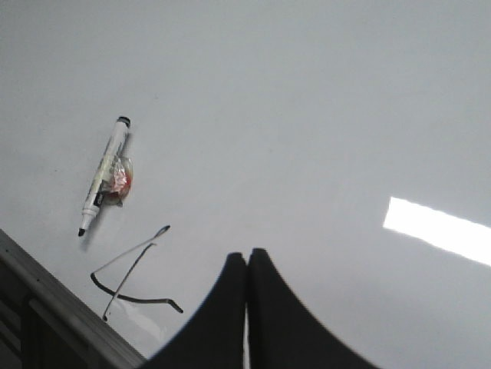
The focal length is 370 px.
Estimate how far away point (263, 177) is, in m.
0.343
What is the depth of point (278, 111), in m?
0.376
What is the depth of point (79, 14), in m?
0.593
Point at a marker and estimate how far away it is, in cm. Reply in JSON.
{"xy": [115, 146], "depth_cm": 40.3}
